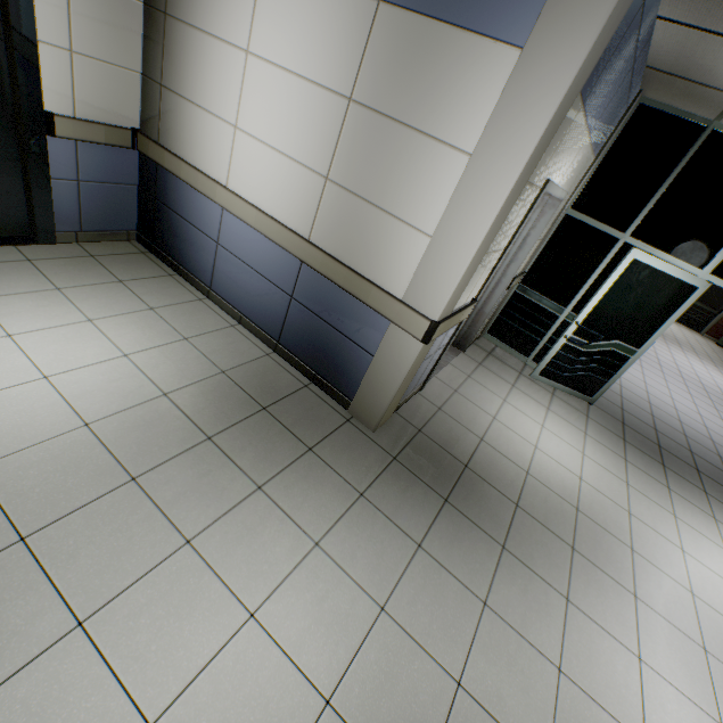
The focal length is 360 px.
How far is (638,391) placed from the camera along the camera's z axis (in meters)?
6.42

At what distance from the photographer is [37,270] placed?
3171 mm

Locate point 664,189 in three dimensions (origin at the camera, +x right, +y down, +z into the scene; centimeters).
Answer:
(343, -195, 413)

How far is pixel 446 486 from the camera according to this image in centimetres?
293

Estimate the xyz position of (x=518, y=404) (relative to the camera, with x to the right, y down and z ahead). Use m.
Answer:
(1.91, 0.53, 4.44)

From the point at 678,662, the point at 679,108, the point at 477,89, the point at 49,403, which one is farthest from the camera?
the point at 679,108

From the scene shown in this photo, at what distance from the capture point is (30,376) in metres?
2.35

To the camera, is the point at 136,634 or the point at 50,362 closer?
the point at 136,634

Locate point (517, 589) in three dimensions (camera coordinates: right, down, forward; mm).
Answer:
(1041, 1520, 2433)

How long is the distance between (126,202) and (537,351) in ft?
18.2

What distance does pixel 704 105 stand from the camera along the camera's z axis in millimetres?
3503

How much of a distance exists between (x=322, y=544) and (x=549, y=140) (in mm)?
2684

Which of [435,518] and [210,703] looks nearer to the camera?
[210,703]

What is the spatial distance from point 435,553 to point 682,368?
9.90 m

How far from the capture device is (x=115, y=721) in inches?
53.9

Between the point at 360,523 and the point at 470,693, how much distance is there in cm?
100

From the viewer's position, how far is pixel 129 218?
399 centimetres

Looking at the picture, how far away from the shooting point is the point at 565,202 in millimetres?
4447

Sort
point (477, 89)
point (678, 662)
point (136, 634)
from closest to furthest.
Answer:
1. point (136, 634)
2. point (477, 89)
3. point (678, 662)

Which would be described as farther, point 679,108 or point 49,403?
point 679,108

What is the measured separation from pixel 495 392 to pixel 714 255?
2.83 metres

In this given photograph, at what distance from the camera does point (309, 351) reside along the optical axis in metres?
3.26

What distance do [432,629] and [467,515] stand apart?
0.90 m
